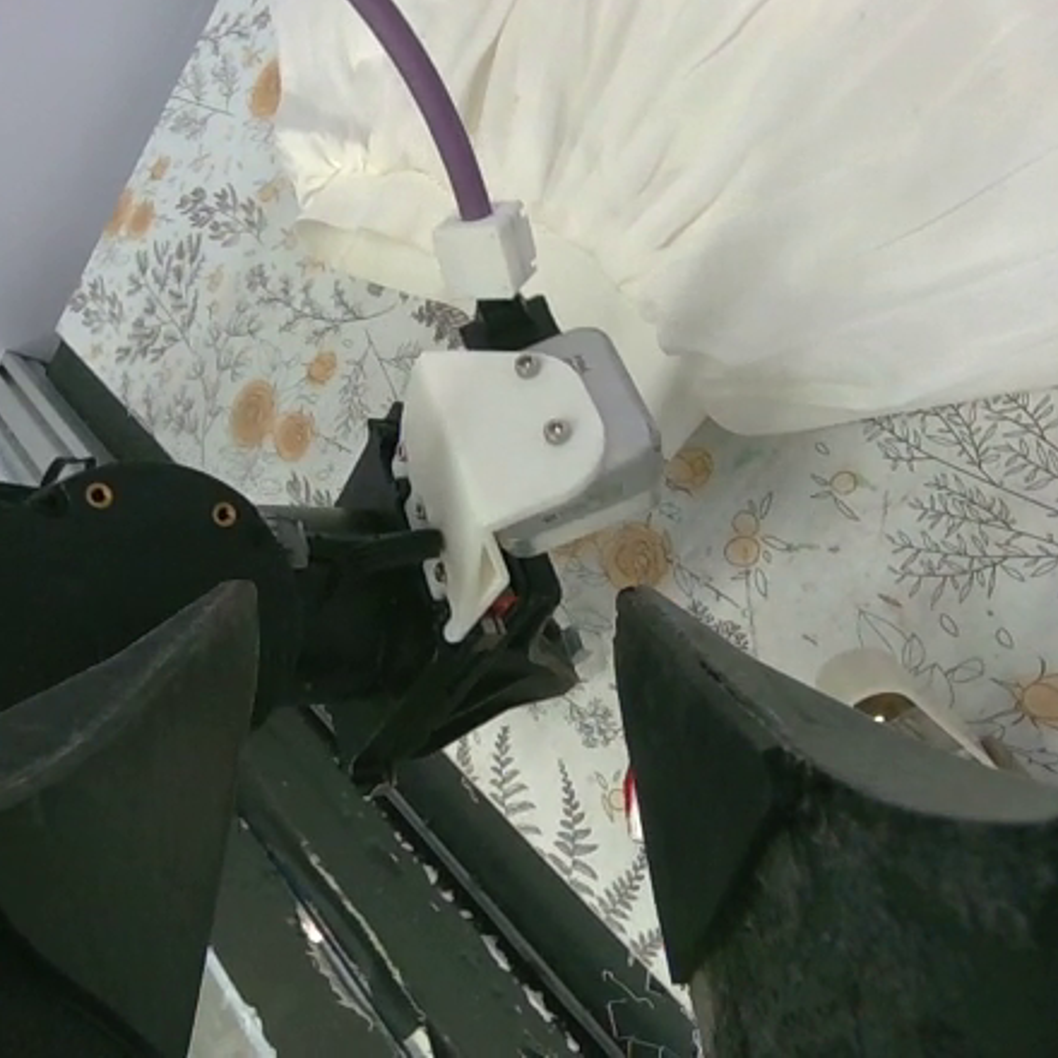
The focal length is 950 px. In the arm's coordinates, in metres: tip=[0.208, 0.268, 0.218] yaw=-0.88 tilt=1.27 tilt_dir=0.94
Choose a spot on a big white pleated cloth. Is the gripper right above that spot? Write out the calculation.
Big white pleated cloth: pixel (850, 157)
Going straight down, the gripper lands at: (846, 701)
Offset right in the image ≈ 0.035 m
Offset up in the image ≈ 0.170 m
Image right, in the arm's axes = (cos(yaw), sin(yaw)) = (cos(-0.88), sin(-0.88)) = (0.637, -0.771)
Image up, in the arm's axes = (-sin(yaw), cos(yaw)) = (0.771, 0.637)
Move = offset right × image right + offset up × image up = 0.035 × (0.637, -0.771) + 0.170 × (0.771, 0.637) = (0.153, 0.081) m
Goal = tip + move = (0.208, 0.268) + (0.153, 0.081) = (0.361, 0.349) m
Distance to move = √(0.153² + 0.081²) = 0.173 m
Lined up (within 0.02 m)? 0.173 ≥ 0.02, so no
